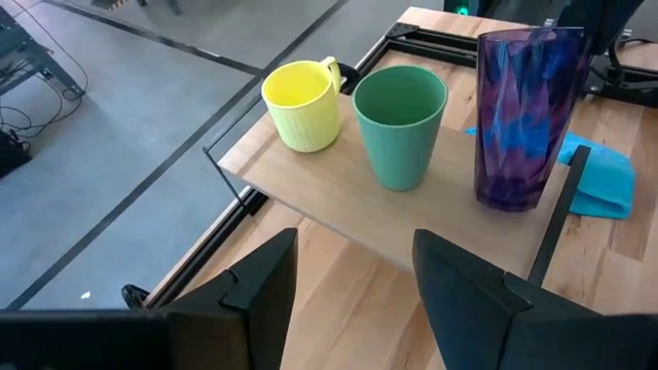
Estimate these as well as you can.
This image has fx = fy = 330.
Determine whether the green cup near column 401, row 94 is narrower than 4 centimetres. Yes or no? no
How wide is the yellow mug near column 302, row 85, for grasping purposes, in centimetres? approx. 8.1 centimetres
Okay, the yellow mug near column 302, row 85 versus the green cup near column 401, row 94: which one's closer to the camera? the green cup
